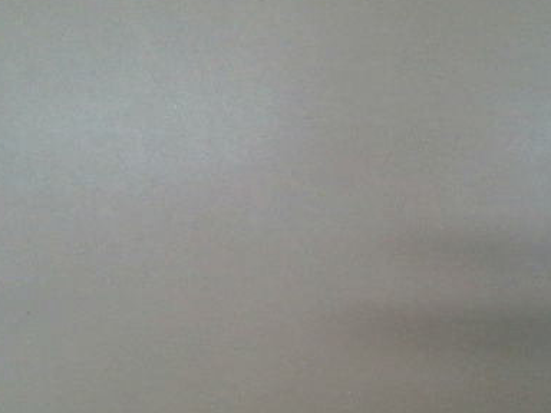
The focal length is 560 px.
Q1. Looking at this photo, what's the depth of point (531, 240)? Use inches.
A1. 21.9 in or so.

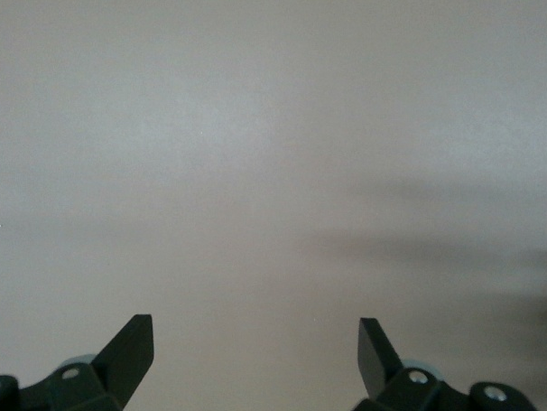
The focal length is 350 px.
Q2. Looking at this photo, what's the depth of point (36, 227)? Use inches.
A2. 23.2 in or so.

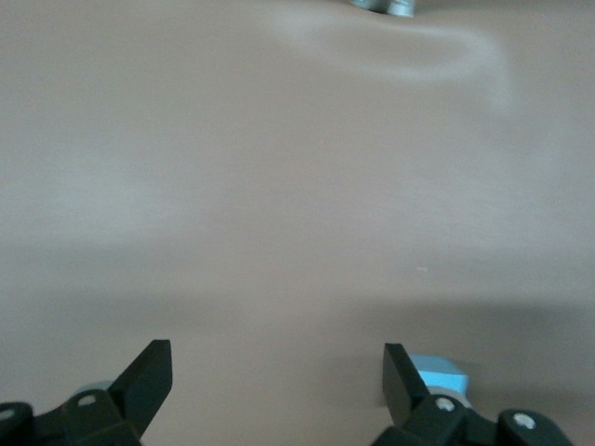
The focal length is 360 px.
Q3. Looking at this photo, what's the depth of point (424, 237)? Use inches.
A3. 18.1 in or so.

